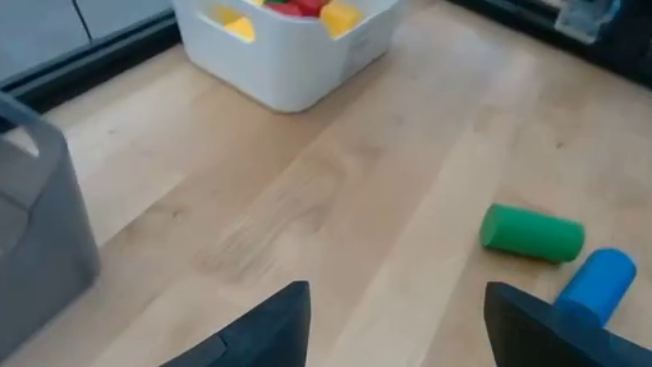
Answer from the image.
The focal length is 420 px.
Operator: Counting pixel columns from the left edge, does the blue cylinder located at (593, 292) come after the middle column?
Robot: Yes.
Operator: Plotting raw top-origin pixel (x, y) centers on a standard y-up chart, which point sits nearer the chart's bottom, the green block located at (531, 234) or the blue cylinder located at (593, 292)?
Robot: The green block.
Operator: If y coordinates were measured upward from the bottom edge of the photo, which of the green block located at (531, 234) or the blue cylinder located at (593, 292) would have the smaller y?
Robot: The blue cylinder.
